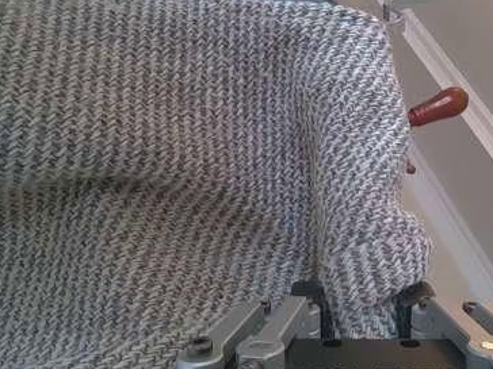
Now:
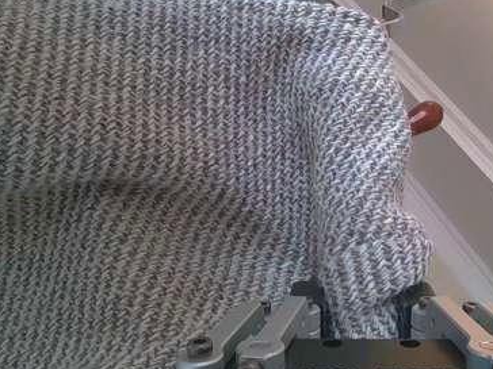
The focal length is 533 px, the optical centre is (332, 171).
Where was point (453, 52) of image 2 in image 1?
[483, 42]
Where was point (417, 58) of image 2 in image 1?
[447, 46]
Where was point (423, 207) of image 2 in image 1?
[434, 196]
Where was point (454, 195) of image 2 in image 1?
[467, 187]
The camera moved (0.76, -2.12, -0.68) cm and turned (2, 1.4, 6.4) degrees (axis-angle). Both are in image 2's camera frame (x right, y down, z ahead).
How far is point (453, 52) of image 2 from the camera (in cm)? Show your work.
Same point in image 1: (483, 42)
Lens distortion: small
Corrected for the turn = (483, 42) rotated by (-2, -1.4, -6.4) degrees = (454, 47)
Shift in y = 47 - 52 = -5 px, too small to triangulate
Estimated depth ≈ 303.8 cm
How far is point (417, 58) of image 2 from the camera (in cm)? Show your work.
Same point in image 1: (447, 46)
Lens distortion: small
Corrected for the turn = (447, 46) rotated by (-2, -1.4, -6.4) degrees = (419, 55)
Shift in y = 55 - 58 = -3 px, too small to triangulate
Estimated depth ≈ 347.3 cm
